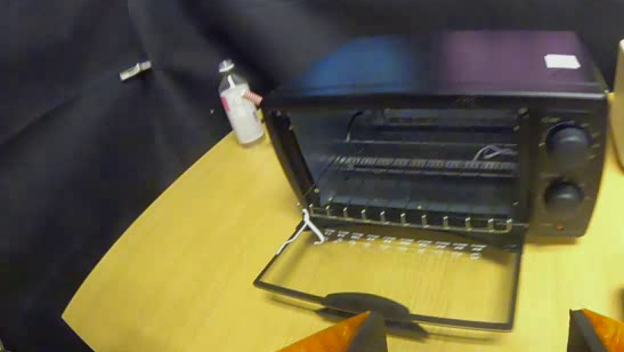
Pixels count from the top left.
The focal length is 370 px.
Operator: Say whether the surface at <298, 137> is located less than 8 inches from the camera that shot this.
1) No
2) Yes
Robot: 1
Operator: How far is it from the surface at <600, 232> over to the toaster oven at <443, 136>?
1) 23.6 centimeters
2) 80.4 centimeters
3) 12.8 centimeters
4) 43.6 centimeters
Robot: 1
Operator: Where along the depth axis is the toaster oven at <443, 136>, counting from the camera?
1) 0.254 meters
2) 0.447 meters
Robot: 2
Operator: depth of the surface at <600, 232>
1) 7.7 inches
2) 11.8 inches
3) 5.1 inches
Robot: 2
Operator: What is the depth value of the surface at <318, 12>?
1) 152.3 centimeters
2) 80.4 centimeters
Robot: 2
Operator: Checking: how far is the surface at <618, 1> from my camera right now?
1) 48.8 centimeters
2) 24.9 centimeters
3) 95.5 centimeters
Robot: 1
